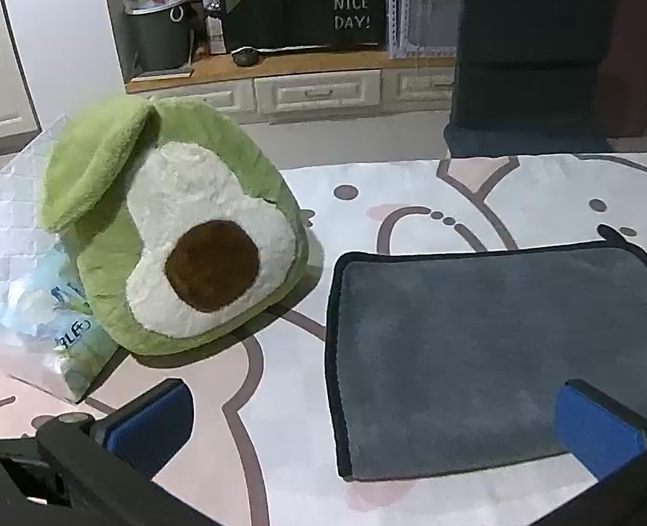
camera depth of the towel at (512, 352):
15.2 inches
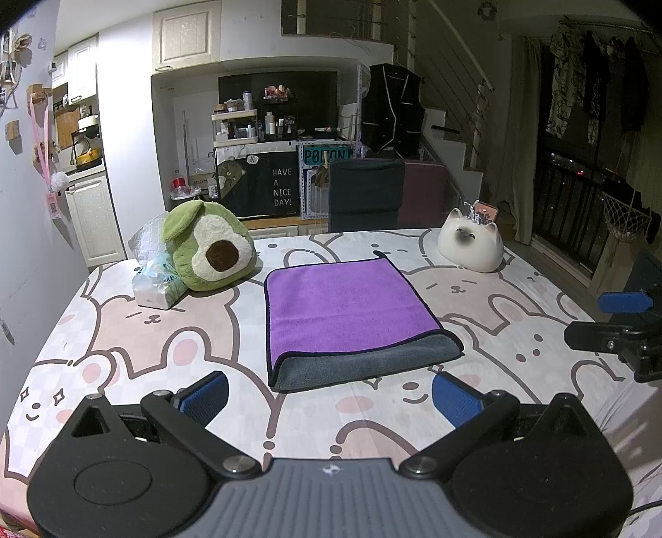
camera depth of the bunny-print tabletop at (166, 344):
18.8 inches
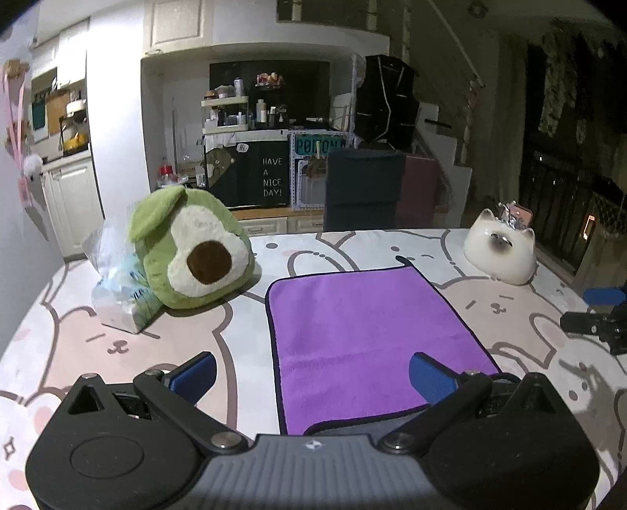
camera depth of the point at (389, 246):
24.6 inches
